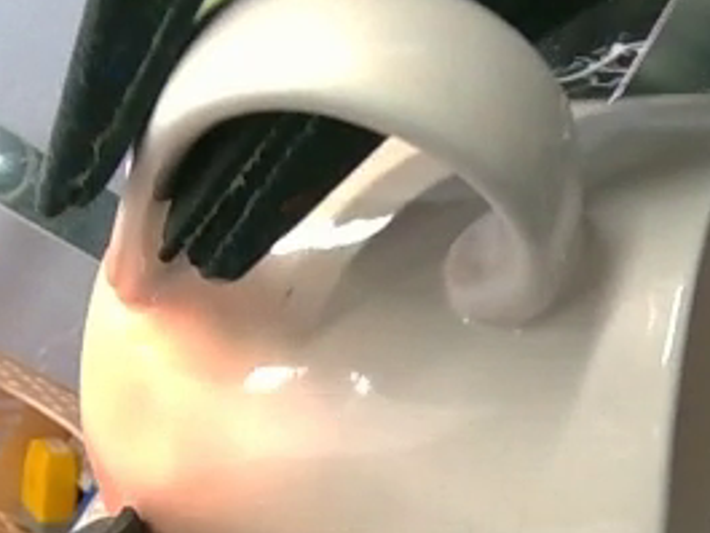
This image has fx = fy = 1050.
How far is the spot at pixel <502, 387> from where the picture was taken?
Approximately 111 millimeters

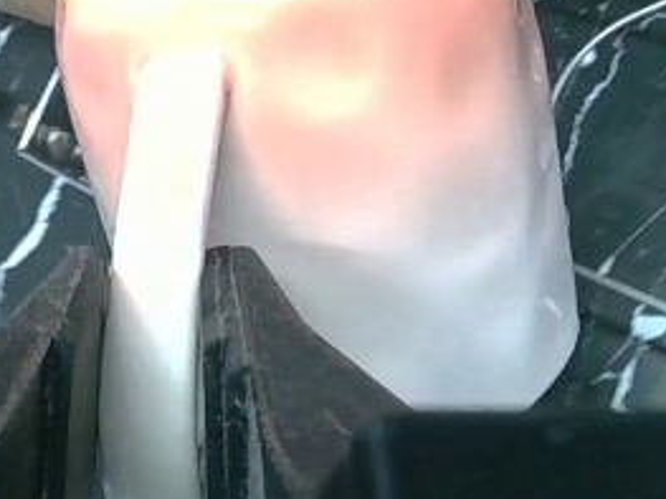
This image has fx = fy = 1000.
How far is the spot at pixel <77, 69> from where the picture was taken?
Approximately 162 millimeters

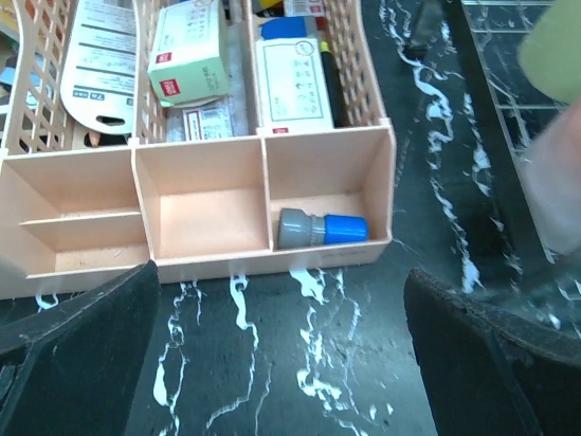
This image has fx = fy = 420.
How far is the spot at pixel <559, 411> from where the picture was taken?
Approximately 64 millimeters

